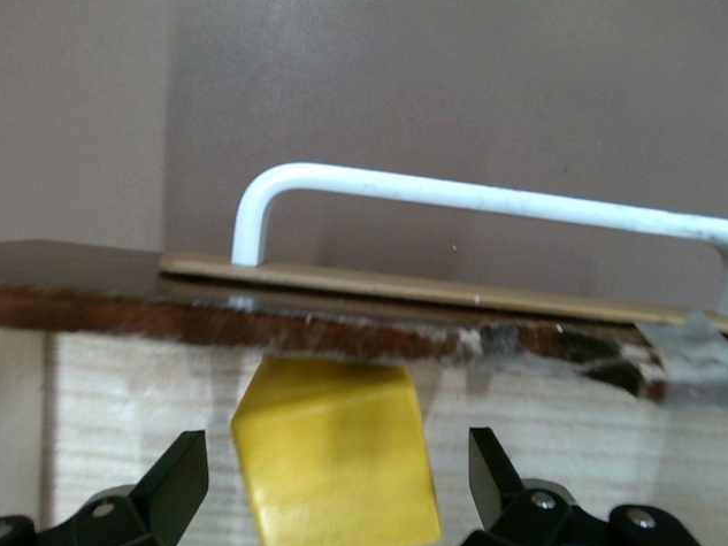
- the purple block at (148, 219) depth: Purple block not visible.
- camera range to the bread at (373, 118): Not in this picture.
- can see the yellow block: Yes.
